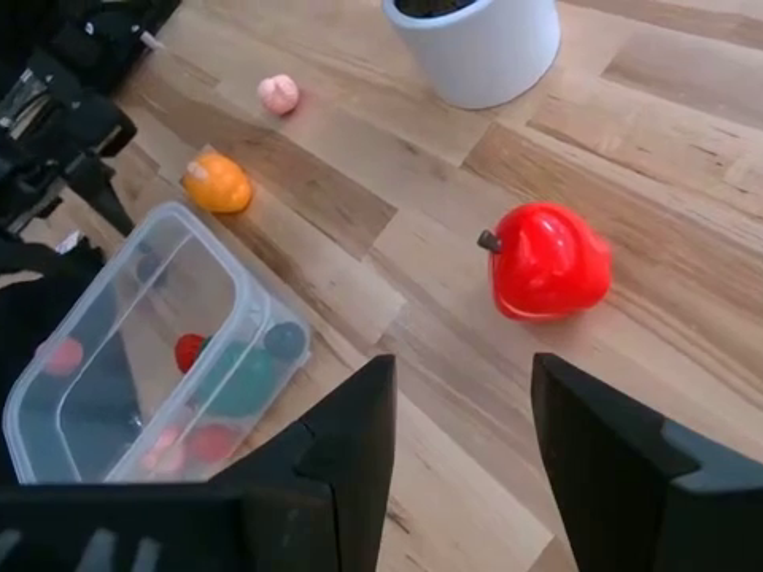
Looking down the gripper's axis, how far ahead of the tips is the white pot near <484, 48>? Measure in centimetres. Round it. Reply in plain English.
Answer:
The axial distance from the jaws to the white pot near <484, 48> is 23 cm.
Please say whether the white pot near <484, 48> lies to the right of the robot's hand. True or false?
Answer:
True.
What forward advance puts the fingertips level with the red toy fruit near <550, 256>? Measure in centimetres. Round it. Reply in plain English.
Answer:
To be level with the red toy fruit near <550, 256>, the gripper must still advance 13 cm.
Which way must you shift to be aligned with the red toy fruit near <550, 256>: left or right? Reply in plain English.
Answer:
From the hand's current position, the red toy fruit near <550, 256> is to the right.
